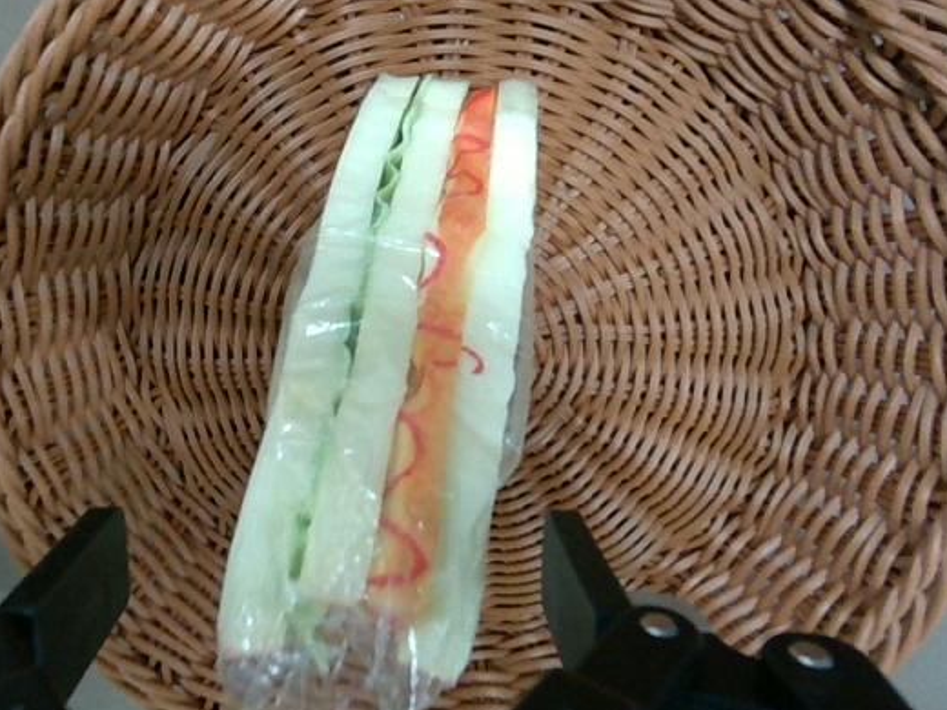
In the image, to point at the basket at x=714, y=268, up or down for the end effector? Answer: Up.
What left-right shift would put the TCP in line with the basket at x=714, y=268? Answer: Right by 4.4 in.
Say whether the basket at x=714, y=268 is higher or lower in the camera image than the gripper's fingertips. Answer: Higher.
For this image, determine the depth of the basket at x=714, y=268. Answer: 8.6 in.
